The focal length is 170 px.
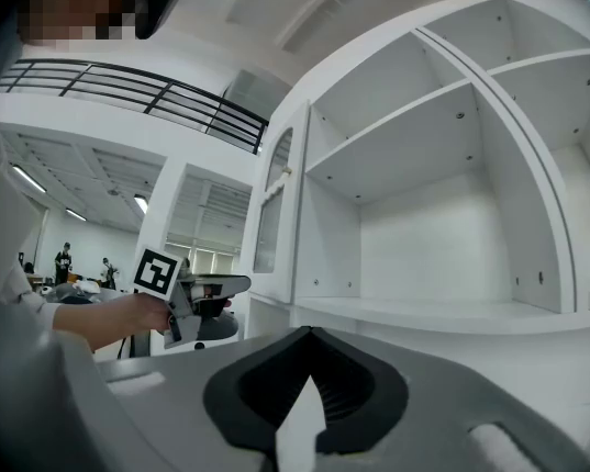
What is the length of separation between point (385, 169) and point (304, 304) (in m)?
0.353

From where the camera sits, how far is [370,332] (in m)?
0.394

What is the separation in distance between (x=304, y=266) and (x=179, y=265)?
0.783 ft

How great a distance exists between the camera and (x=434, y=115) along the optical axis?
19.1 centimetres

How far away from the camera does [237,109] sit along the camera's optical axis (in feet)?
6.633

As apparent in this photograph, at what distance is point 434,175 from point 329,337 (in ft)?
1.469

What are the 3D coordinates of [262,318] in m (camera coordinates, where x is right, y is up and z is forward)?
(-0.117, -0.282, 0.526)

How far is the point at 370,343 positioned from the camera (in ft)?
0.246

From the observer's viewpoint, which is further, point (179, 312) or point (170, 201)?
point (170, 201)

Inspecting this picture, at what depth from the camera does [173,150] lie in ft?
4.552

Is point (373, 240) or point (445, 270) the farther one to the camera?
point (373, 240)

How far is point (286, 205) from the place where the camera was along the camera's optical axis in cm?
40.6

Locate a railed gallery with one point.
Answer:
(145, 87)

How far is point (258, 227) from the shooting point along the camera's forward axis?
584 millimetres

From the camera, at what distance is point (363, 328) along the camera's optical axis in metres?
0.415

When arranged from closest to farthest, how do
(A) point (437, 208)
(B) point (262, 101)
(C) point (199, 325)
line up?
(C) point (199, 325), (A) point (437, 208), (B) point (262, 101)

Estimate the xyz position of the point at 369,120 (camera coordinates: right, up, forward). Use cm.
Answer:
(26.1, 42.9, 50.8)

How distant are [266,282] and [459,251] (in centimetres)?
46.7
